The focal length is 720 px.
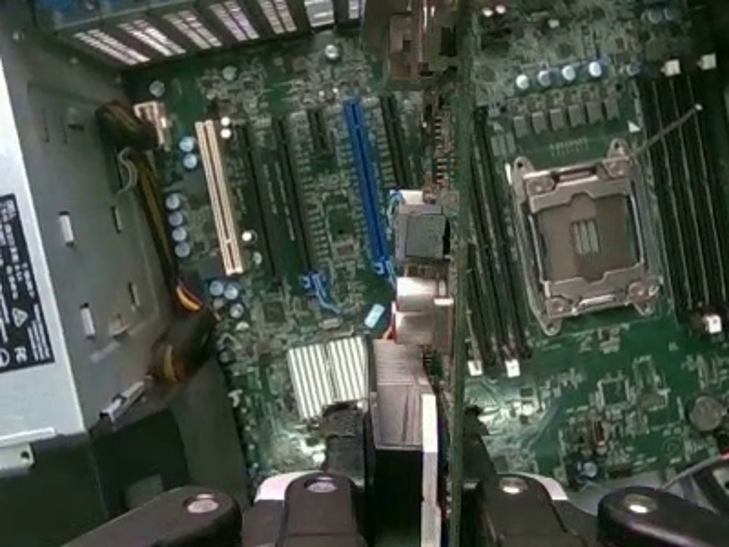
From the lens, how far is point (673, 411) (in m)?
0.42

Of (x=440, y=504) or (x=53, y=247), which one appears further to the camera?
(x=53, y=247)

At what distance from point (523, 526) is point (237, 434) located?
31.8cm

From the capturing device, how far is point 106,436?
276 mm

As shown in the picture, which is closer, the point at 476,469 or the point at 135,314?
the point at 476,469

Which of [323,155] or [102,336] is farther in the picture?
[323,155]

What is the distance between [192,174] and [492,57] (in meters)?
0.18

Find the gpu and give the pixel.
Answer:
(418, 325)

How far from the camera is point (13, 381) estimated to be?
0.877 ft

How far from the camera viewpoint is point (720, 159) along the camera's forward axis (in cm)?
39.9

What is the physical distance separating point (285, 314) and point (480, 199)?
127mm

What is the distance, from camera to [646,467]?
423mm

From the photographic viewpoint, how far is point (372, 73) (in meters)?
0.39

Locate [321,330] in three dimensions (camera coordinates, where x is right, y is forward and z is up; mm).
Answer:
(-24, 410, -32)

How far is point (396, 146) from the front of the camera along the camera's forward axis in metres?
0.39

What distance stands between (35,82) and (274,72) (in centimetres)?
14.4

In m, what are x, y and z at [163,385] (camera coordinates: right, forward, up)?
(-0.093, 0.336, -0.052)

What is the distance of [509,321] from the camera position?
40.9 centimetres
